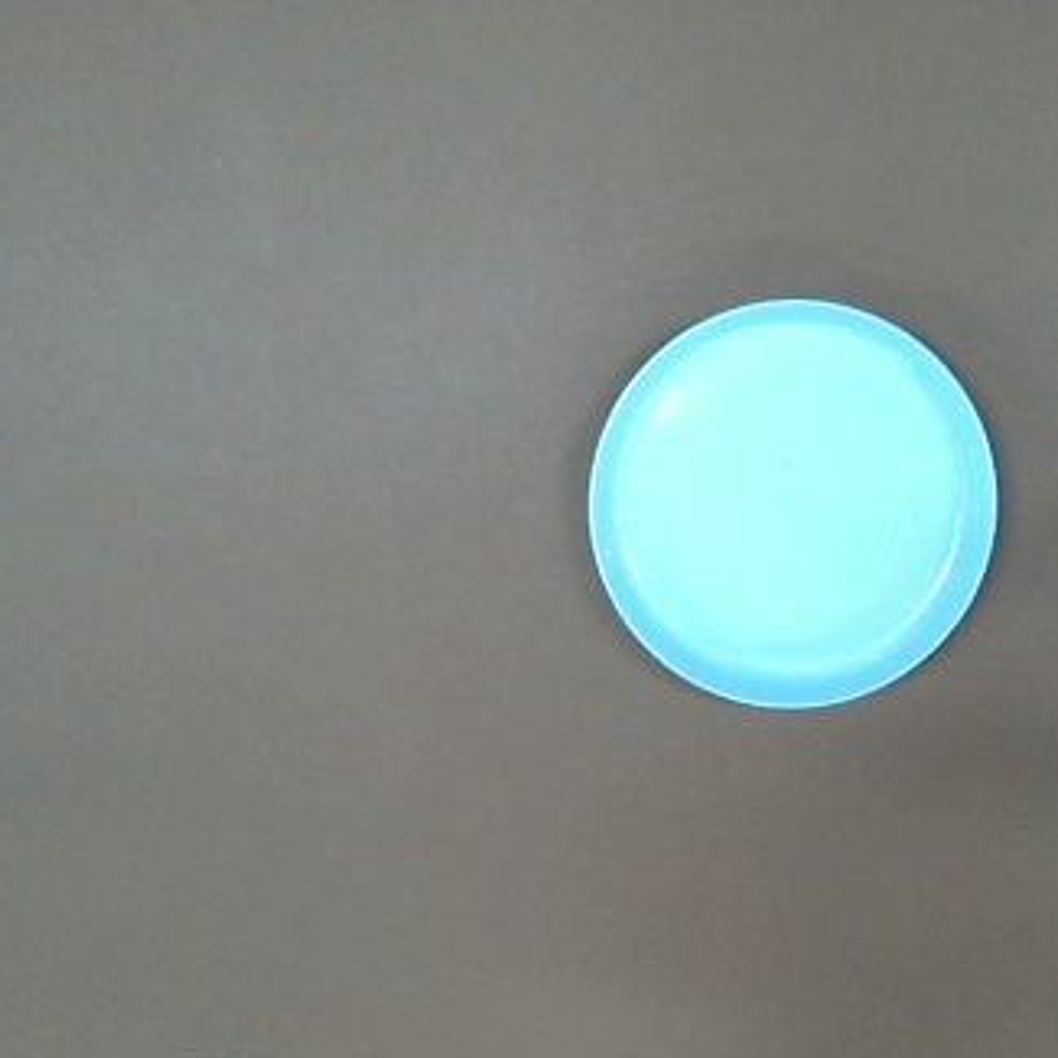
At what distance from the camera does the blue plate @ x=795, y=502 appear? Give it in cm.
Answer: Somewhere near 58.8cm.
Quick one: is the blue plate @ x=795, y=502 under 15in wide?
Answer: Yes.
